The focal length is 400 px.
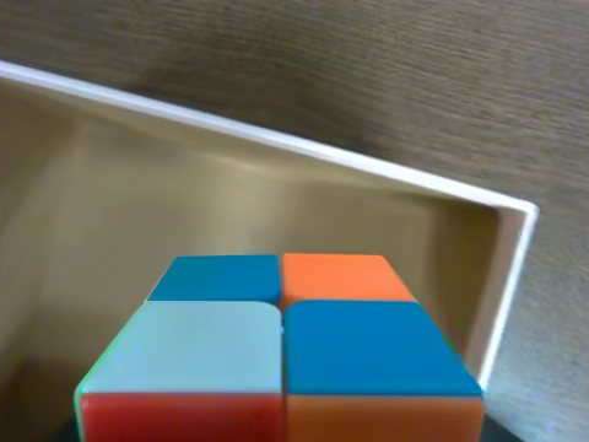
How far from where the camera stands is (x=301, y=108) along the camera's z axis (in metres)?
0.210

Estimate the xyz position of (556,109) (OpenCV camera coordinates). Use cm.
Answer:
(13.7, -5.8, 21.1)

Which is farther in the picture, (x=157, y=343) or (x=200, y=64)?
(x=200, y=64)

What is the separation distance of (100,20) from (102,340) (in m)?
0.175

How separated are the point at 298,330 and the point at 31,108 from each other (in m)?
0.166

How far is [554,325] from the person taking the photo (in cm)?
21.4

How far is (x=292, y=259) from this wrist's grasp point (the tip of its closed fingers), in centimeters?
2.6

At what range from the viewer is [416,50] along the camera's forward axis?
0.689 feet

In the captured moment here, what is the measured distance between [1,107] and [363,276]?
15.2 cm

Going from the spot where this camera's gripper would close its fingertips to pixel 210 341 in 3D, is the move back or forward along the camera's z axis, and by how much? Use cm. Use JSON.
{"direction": "back", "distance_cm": 3.6}

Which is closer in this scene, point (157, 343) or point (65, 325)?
point (157, 343)

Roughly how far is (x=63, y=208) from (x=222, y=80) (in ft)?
0.363

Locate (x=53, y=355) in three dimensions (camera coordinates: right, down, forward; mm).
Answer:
(-133, 74, 214)

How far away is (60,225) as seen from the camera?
21.2 centimetres

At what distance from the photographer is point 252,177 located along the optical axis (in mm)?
211

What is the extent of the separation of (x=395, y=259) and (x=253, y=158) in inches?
3.61

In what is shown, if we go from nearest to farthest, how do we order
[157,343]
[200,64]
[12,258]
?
1. [157,343]
2. [12,258]
3. [200,64]

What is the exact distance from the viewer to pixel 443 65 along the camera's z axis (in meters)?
0.210

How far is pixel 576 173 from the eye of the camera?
21.2 cm

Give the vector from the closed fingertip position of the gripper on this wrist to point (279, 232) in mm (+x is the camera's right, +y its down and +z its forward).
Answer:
(-5, -28, 118)

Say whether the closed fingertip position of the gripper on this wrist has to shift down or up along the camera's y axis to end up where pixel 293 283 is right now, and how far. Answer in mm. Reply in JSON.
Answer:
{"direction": "up", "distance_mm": 22}

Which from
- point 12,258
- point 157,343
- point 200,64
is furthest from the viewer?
point 200,64

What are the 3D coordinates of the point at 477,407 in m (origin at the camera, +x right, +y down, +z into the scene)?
(0.023, 0.023, 0.051)

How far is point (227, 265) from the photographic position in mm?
87

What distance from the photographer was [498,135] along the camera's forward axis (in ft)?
0.694

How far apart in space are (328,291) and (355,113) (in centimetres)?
15.3
